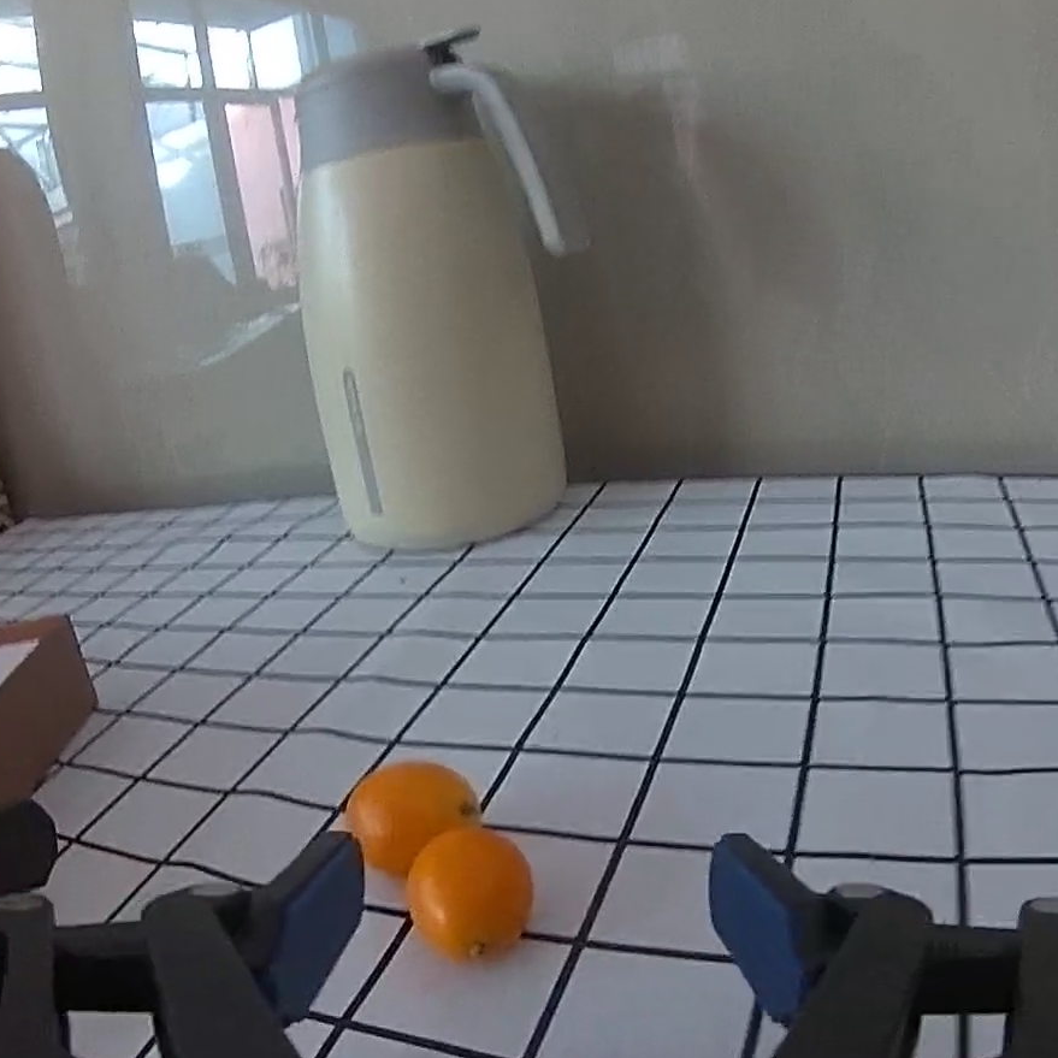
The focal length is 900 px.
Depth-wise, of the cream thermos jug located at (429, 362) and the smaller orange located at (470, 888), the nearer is the smaller orange.
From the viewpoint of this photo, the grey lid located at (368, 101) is 38.3 centimetres away.
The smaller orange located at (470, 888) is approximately 3.0 centimetres in width.
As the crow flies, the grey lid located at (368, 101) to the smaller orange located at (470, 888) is 37.8 centimetres.
